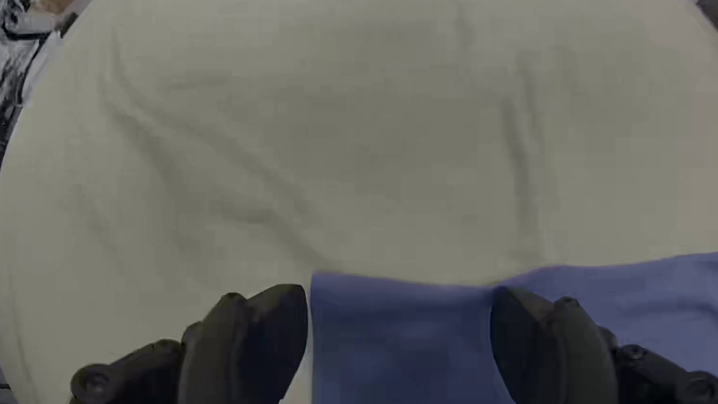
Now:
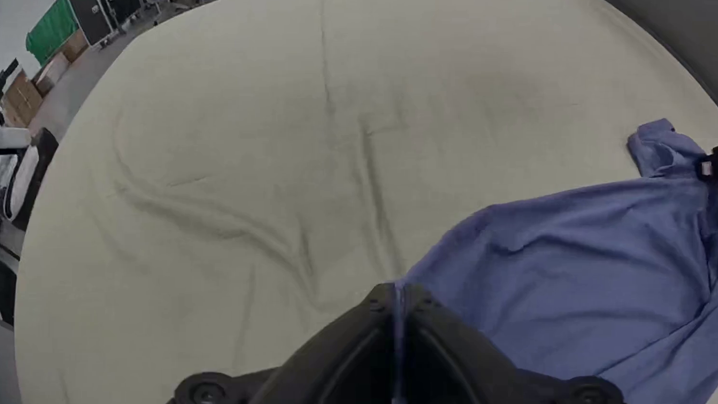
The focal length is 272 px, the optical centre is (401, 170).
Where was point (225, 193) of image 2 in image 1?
[239, 123]
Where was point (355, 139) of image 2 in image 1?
[506, 86]
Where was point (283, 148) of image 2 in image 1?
[369, 62]
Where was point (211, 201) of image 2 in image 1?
[210, 133]
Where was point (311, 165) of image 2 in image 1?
[424, 108]
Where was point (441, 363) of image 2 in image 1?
on the gripper
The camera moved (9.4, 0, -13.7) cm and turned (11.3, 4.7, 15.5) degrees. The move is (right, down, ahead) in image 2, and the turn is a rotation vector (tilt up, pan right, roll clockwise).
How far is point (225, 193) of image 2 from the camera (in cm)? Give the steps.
Same point in image 1: (239, 123)
Lens distortion: too large to triangulate
Estimated depth ≈ 26.8 cm
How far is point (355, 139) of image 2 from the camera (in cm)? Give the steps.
Same point in image 1: (506, 86)
Lens distortion: too large to triangulate
Estimated depth ≈ 31.0 cm
